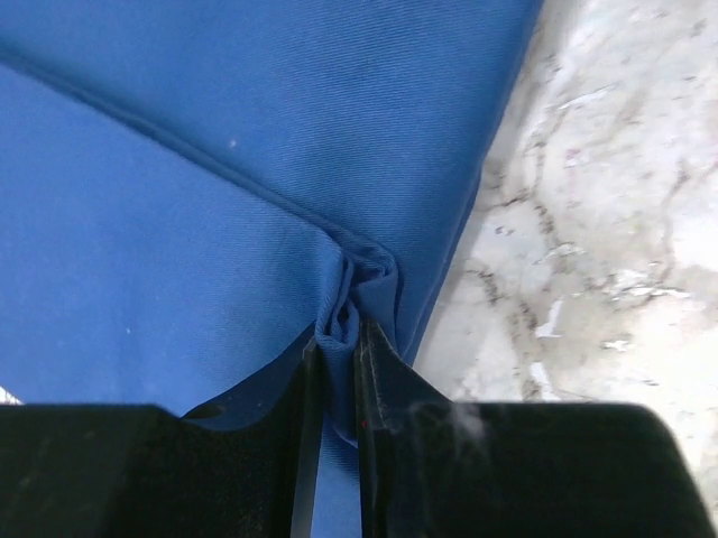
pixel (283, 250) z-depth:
158 millimetres
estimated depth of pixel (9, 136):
188 millimetres
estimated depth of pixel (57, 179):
186 millimetres
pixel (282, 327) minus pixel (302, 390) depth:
74 millimetres
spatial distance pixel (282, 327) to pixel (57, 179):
119 millimetres
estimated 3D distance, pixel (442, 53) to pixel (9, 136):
185 millimetres
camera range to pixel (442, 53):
144 millimetres
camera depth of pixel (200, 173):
165 millimetres
